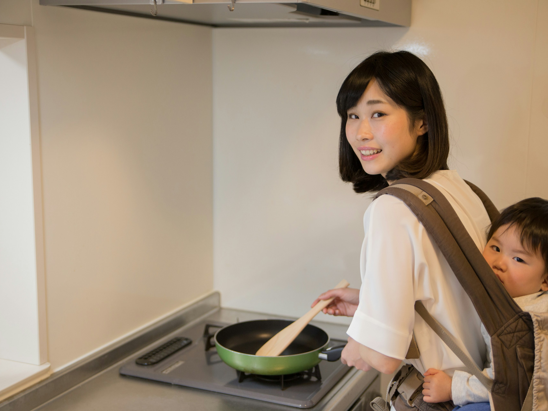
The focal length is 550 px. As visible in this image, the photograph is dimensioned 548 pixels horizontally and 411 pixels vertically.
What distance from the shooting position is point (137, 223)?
4.40 ft

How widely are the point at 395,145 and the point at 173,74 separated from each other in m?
0.77

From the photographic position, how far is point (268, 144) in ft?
5.15

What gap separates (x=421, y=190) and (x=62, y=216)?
2.36ft

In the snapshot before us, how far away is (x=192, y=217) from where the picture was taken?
156cm

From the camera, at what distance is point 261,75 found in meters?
1.55

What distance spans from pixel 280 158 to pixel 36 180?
713mm

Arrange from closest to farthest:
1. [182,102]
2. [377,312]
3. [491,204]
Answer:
[377,312], [491,204], [182,102]

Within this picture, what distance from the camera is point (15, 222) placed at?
104cm

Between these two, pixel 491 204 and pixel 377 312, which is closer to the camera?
pixel 377 312

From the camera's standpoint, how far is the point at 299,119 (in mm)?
1527

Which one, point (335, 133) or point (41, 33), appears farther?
point (335, 133)

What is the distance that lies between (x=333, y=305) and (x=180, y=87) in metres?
0.71

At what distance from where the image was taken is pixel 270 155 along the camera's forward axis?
62.0 inches

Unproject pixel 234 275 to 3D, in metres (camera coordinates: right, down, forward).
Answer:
(-0.12, 0.21, 1.66)

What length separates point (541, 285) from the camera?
845mm

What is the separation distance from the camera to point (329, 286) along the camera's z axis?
5.11 ft

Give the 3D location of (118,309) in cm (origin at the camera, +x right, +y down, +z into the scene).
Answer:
(-37, 25, 130)

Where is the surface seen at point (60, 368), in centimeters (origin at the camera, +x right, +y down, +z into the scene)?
(-44, 33, 113)

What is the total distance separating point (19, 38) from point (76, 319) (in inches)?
22.4

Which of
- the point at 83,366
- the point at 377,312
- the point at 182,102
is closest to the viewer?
the point at 377,312

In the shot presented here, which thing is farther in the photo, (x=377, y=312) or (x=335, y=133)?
(x=335, y=133)

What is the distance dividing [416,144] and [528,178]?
58 cm
